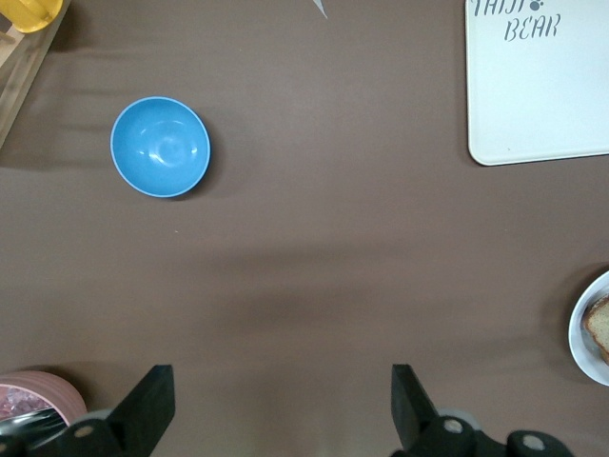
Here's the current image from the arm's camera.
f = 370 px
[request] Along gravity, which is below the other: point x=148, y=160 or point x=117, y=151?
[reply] point x=148, y=160
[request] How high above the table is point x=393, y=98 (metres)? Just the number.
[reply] 0.000
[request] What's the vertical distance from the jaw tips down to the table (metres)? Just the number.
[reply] 0.421
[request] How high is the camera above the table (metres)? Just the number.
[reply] 0.573
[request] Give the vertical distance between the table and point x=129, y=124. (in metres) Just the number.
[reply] 0.041
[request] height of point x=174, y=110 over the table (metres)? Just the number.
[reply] 0.034
